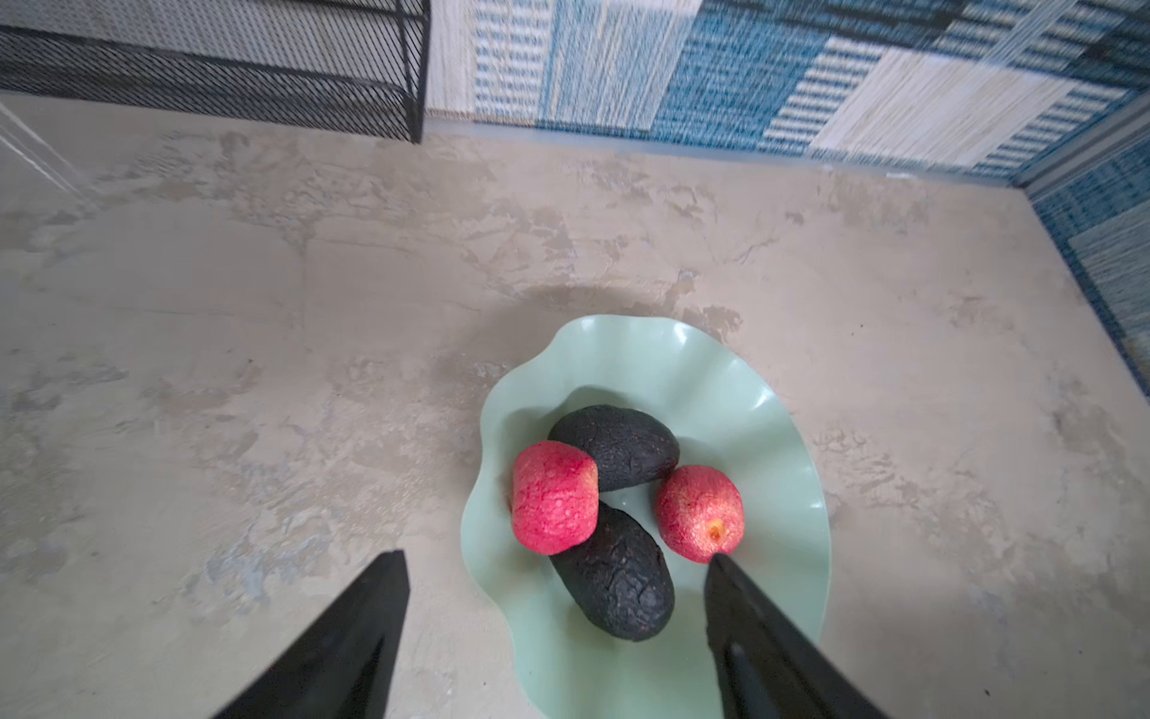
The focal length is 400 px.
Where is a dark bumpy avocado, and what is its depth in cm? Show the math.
Pixel: (613, 570)
Edge pixels: (584, 613), (654, 542)
Span in pixels = sqrt((654 - 584)**2 + (613 - 542)**2) = 100 px
Actual span ~ 5.5 cm
Distance from the camera = focal length * actual span / span in pixels = 400 * 5.5 / 100 = 22.0 cm
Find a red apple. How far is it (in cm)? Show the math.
Pixel: (701, 520)
Edge pixels: (655, 514), (743, 514)
Span in pixels = 743 - 655 = 88 px
Actual span ~ 5.4 cm
Distance from the camera = focal length * actual span / span in pixels = 400 * 5.4 / 88 = 24.5 cm
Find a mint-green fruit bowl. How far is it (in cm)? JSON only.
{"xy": [644, 363], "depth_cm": 29.7}
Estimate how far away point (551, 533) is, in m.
0.205
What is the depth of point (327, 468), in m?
0.271
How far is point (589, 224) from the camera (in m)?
0.386
